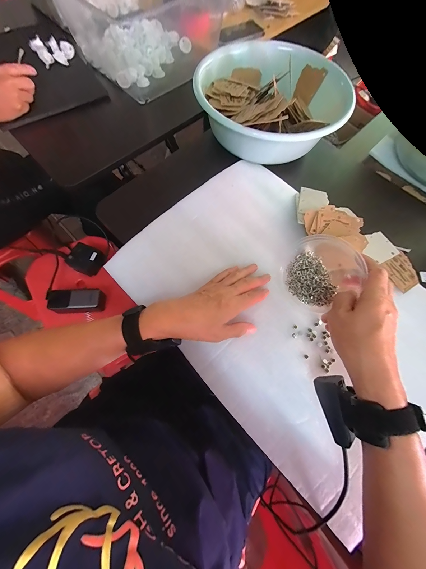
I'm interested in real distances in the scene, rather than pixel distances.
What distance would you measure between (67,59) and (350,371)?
91.7cm

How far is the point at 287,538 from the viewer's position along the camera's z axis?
51.0 cm

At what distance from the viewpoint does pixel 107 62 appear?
572 mm

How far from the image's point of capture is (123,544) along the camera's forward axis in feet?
0.544

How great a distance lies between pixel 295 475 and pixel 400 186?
63.2 centimetres

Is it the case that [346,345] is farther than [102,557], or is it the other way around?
[346,345]

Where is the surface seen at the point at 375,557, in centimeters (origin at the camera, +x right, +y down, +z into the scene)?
(14.7, 24.6, 20.1)

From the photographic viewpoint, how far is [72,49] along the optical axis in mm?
577

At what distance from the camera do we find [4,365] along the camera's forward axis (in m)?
0.254

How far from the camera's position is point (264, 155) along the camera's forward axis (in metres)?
0.463

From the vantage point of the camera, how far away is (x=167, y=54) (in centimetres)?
60.3

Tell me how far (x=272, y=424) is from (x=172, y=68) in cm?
85.8

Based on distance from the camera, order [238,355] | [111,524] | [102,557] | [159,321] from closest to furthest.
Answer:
[102,557]
[111,524]
[159,321]
[238,355]

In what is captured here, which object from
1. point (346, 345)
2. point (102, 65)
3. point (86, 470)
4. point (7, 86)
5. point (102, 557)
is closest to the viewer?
point (102, 557)

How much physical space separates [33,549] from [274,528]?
0.649 m

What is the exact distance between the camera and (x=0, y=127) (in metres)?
0.494

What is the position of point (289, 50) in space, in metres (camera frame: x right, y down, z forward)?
(0.160, -0.491, 0.467)

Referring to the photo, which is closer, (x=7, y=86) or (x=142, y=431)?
(x=142, y=431)

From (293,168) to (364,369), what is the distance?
1.417ft

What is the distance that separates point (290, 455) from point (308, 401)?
72 millimetres

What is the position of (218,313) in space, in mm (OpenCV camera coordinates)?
(7, 38, 295)

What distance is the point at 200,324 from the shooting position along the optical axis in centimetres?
29.0
